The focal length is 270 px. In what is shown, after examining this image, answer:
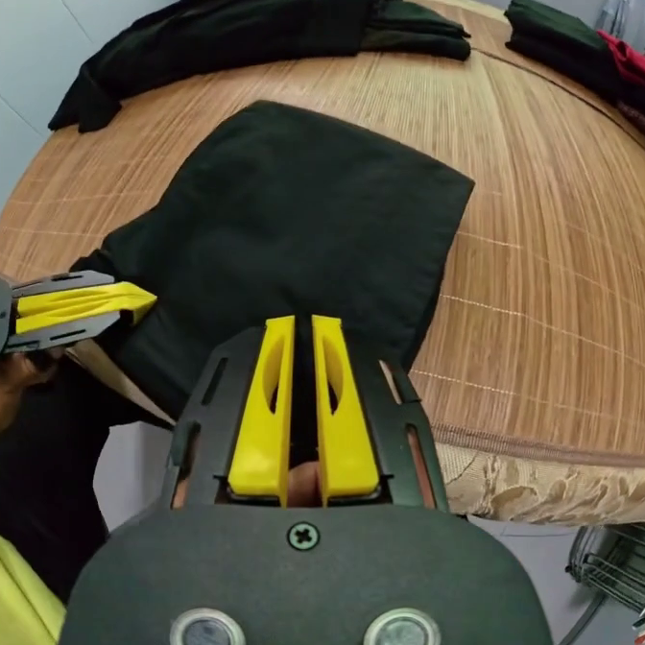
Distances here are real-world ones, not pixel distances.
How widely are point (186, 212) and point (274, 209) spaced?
9.4 cm

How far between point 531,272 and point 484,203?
0.088m

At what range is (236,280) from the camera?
0.687 feet

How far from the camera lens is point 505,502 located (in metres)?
0.172

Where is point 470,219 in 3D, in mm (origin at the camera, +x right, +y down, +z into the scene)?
(154, -107, 242)

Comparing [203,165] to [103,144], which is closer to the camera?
[203,165]

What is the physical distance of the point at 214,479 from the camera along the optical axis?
5.7cm

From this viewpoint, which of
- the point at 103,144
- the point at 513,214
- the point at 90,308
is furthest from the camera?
the point at 103,144

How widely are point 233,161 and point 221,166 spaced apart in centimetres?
1.4

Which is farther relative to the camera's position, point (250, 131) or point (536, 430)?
point (250, 131)

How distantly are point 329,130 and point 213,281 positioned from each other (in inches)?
7.83

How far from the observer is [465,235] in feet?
0.779

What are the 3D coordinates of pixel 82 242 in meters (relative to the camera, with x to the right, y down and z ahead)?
(-0.349, -0.123, 0.282)

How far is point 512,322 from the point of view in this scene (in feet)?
0.686

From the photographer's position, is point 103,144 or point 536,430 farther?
point 103,144

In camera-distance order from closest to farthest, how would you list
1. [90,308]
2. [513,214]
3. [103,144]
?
[90,308] → [513,214] → [103,144]

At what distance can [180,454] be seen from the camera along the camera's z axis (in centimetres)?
6.2

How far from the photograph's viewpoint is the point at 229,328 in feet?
0.647

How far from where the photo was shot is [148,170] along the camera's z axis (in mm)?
304

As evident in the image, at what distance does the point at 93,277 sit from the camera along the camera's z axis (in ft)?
0.624

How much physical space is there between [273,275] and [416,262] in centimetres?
11.1

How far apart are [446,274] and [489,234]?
7.4 cm

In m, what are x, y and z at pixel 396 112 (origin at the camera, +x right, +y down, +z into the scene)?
(0.105, -0.288, 0.295)
